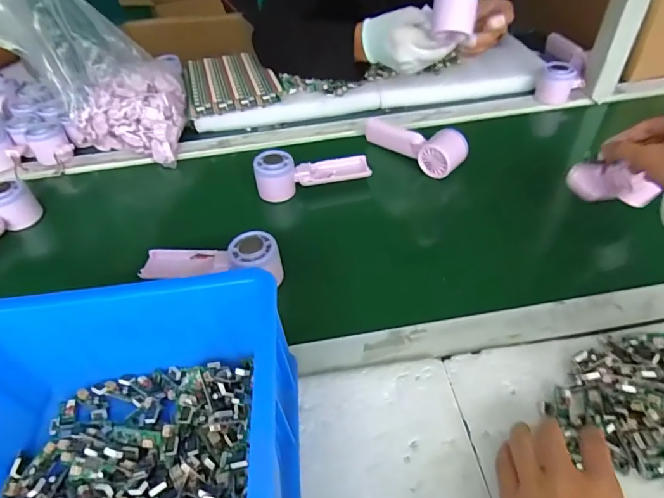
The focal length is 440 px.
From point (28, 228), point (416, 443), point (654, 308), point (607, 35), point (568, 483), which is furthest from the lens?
point (607, 35)

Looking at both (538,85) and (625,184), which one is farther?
(538,85)

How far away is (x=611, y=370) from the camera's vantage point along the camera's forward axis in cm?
39.6

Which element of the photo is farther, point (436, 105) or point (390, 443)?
point (436, 105)

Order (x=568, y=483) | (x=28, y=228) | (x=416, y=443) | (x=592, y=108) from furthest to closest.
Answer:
(x=592, y=108)
(x=28, y=228)
(x=416, y=443)
(x=568, y=483)

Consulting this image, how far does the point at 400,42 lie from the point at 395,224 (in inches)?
14.19

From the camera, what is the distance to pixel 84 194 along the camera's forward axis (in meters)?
0.768

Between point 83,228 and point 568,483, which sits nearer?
point 568,483

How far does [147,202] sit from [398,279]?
518mm

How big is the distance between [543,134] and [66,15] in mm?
821

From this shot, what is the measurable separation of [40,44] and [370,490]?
70.8 cm

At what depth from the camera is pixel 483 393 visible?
1.327ft

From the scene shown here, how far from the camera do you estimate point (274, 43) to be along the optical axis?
80.9 cm

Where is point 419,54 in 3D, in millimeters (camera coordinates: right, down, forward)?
(127, -282, 641)

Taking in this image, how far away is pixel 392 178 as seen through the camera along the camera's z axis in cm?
74.0

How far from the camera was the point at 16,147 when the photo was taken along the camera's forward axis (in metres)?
0.709

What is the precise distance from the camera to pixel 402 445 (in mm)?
374

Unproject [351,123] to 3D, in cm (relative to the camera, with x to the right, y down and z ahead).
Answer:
(3.3, -21.6, 75.7)

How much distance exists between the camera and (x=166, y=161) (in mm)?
708

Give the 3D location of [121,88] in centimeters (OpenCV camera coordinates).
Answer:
(-34.0, -26.0, 71.4)

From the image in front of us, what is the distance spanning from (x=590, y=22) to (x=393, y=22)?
0.447 meters

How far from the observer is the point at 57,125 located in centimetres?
71.4

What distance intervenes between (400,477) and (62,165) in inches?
26.88
